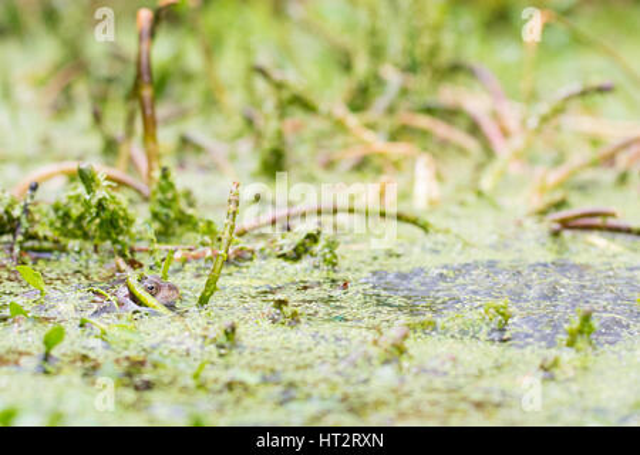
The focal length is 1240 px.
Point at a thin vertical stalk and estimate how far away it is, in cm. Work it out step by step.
Location: (147, 93)
Opposite edges: (142, 9), (151, 185)
Apparent span = √((151 − 142)² + (185 − 9)²) = 176 px
Physical span ≈ 15.5 cm
Distance from the camera = focal length × physical span / apparent span = 1240 × 15.5 / 176 = 109.2 cm
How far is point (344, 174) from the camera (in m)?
1.453
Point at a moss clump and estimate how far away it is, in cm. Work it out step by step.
Location: (94, 213)
Opposite edges: (67, 192), (132, 241)
Apparent span = √((132 − 67)² + (241 − 192)²) = 81 px
Physical span ≈ 6.3 cm
Distance from the camera = focal length × physical span / apparent span = 1240 × 6.3 / 81 = 96.4 cm
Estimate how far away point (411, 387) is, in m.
0.736
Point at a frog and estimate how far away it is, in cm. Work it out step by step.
Location: (151, 287)
Opposite edges: (94, 313), (177, 287)
Apparent span = √((177 − 94)² + (313 − 287)²) = 87 px
Physical span ≈ 5.9 cm
Distance from the camera = focal length × physical span / apparent span = 1240 × 5.9 / 87 = 84.1 cm
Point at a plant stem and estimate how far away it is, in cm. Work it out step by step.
Location: (329, 211)
Opposite edges: (236, 229), (428, 222)
Apparent span = √((428 − 236)² + (229 − 222)²) = 192 px
Physical span ≈ 15.6 cm
Distance from the camera = focal length × physical span / apparent span = 1240 × 15.6 / 192 = 100.8 cm
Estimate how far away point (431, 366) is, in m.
0.760
